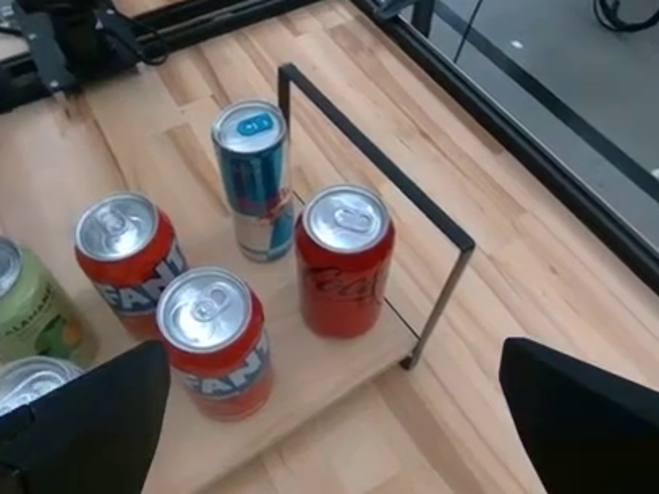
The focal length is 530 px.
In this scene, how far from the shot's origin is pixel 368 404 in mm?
436

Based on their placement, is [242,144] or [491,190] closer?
[242,144]

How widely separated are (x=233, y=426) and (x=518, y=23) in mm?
2269

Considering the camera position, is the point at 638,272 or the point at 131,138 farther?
the point at 131,138

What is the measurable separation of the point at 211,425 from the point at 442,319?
0.743 ft

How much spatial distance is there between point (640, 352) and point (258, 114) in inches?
15.15

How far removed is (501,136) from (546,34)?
183.8cm

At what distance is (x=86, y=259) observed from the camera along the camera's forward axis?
0.321 meters

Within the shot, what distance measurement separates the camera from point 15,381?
0.894ft

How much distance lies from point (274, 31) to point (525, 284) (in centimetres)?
47.5

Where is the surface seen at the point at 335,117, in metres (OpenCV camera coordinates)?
(0.004, -0.089, 0.369)

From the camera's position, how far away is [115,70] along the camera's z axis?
25.63 inches

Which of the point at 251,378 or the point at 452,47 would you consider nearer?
the point at 251,378

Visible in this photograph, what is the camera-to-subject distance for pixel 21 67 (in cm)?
65.8

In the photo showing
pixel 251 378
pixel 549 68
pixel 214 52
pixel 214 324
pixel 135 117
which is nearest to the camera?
pixel 214 324

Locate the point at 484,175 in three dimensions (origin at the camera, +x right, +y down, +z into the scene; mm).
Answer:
(167, -76, 583)

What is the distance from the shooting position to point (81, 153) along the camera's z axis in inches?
23.16

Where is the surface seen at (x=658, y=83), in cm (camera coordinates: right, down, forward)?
(117.8, -58.6, 198.2)

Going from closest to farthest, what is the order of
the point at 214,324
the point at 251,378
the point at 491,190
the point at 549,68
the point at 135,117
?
the point at 214,324, the point at 251,378, the point at 491,190, the point at 135,117, the point at 549,68

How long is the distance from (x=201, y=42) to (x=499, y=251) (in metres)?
0.478

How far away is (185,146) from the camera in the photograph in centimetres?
59.9

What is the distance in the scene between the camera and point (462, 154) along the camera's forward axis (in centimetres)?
60.0

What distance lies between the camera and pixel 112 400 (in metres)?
0.077
